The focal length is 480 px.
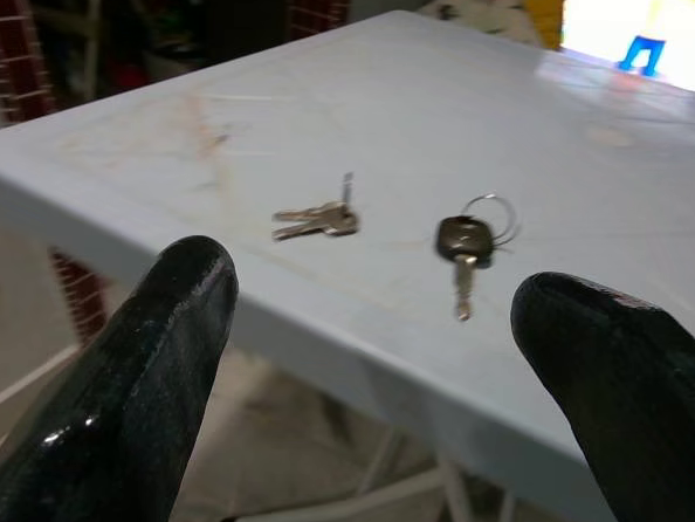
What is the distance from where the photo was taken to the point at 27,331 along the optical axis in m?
0.83

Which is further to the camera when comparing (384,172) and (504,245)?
(384,172)

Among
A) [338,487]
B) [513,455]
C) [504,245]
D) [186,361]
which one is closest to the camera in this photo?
[186,361]

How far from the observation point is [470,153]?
15.08 inches

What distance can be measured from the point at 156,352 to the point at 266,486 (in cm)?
86.4

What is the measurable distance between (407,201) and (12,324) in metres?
0.80

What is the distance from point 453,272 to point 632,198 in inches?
7.89

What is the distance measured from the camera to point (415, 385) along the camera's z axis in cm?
19.8

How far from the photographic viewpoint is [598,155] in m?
0.42

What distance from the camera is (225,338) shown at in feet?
0.32

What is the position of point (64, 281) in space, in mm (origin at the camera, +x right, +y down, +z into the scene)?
(-497, 36, 832)

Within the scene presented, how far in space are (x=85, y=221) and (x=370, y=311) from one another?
0.16 metres

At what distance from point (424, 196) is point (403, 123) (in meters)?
0.13

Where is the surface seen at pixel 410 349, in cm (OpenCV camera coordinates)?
(2.7, 3.9, 20.8)

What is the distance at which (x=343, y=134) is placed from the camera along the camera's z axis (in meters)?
0.38

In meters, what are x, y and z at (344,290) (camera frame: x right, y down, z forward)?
(-0.002, 0.015, 0.232)

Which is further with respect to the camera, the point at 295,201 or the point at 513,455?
the point at 295,201

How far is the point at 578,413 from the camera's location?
0.08 m

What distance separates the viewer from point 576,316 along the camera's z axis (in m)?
0.08

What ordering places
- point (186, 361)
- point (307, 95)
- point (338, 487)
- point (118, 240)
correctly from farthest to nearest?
1. point (338, 487)
2. point (307, 95)
3. point (118, 240)
4. point (186, 361)

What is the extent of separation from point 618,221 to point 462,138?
0.14m

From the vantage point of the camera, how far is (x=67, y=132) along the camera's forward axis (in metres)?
0.32

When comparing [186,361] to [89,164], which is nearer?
[186,361]
